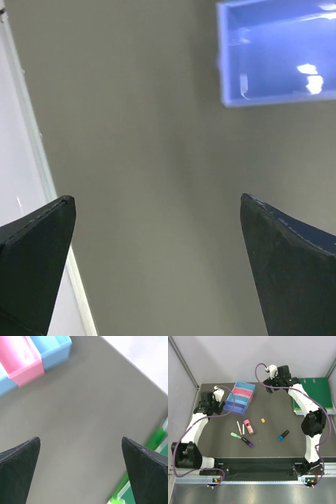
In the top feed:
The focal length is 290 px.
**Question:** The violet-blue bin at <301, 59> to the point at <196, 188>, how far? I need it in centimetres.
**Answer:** 16.0 cm.

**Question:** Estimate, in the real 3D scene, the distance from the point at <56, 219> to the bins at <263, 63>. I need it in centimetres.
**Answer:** 23.8 cm.

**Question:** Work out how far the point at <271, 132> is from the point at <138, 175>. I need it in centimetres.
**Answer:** 15.4 cm.

